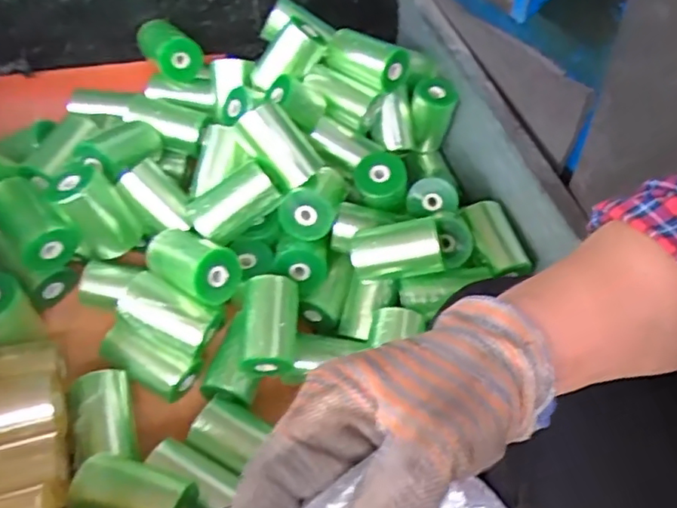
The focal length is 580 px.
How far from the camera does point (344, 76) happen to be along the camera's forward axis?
0.838 m

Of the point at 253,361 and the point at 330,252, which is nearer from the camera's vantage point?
the point at 253,361

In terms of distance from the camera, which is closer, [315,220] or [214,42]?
[315,220]

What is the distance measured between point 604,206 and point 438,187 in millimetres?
464

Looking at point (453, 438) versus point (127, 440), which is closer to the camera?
point (453, 438)

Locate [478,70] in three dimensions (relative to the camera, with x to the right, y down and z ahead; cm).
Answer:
(21.8, -28.6, 88.1)

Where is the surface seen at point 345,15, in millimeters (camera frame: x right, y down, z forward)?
(12, -408, 974)

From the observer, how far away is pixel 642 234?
294 mm

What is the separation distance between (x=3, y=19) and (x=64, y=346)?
0.481 meters

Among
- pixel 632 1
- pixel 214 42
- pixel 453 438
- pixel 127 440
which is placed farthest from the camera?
pixel 214 42

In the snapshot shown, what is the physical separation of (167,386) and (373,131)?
1.524 feet

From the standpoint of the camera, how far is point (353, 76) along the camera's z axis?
834mm

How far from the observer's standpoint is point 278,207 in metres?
0.728

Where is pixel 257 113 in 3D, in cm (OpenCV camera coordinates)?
(-9.4, -16.4, 67.6)

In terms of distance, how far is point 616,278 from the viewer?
26.8 cm

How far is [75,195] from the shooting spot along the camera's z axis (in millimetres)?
691

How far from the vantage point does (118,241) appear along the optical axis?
76.5cm

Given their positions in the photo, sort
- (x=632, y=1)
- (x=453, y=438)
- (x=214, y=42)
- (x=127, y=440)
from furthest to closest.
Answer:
(x=214, y=42) > (x=127, y=440) > (x=632, y=1) > (x=453, y=438)

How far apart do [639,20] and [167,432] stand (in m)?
0.676

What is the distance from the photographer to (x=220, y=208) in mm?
720

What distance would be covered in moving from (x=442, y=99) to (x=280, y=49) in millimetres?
251

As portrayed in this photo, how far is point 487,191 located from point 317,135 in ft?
0.845

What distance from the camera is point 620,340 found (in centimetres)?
26.4
